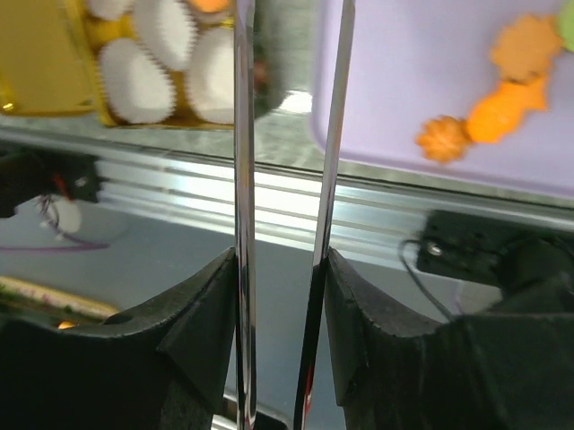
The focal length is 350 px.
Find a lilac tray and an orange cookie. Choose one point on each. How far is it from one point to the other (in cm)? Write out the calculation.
Lilac tray: pixel (421, 66), depth ≈ 28.5 cm
Orange cookie: pixel (526, 45), depth ≈ 24.4 cm
Gap across the image ≈ 5.9 cm
Depth gap = 28.5 − 24.4 = 4.1 cm
Straight-line distance = √(gap across the image² + depth gap²) = √(5.9² + 4.1²) = 7.2 cm
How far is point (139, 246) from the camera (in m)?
0.502
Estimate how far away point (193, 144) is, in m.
0.395
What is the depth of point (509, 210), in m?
0.316
